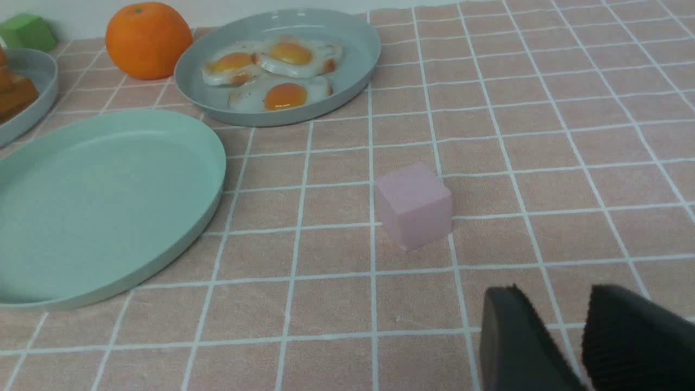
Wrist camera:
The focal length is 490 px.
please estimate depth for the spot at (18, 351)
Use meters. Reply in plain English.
The distance between the lens and the spot at (18, 351) is 0.307m.
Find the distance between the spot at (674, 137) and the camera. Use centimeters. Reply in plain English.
The spot at (674, 137) appears at a camera distance of 41.0cm.
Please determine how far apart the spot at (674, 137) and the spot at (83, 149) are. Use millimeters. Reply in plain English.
The actual distance between the spot at (674, 137) and the spot at (83, 149) is close to 516mm.
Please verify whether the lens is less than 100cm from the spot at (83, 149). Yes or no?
Yes
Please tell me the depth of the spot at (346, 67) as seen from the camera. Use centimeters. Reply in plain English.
Along the camera's viewing axis, the spot at (346, 67) is 54.1cm out.
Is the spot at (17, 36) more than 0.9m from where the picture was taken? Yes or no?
No
